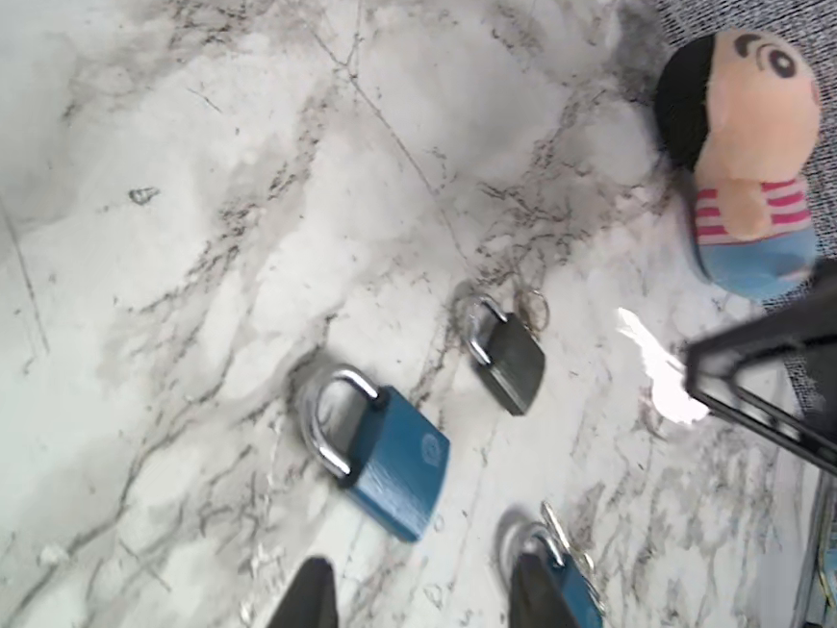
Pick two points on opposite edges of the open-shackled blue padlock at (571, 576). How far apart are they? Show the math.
Actual size: about 5.2 cm
Edges: (533, 522), (603, 620)
Size in the image = sqrt((603 - 533)^2 + (620 - 522)^2) = 120 px
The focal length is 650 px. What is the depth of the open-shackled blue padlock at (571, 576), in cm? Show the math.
Depth = focal length * actual size / size in the image = 650 * 5.2 / 120 = 28.2 cm
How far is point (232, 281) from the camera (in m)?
0.20
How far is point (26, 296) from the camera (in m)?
0.16
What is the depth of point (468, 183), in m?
0.30
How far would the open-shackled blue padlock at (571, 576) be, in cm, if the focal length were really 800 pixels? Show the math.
Depth = focal length * actual size / size in the image = 800 * 5.2 / 120 = 34.7 cm
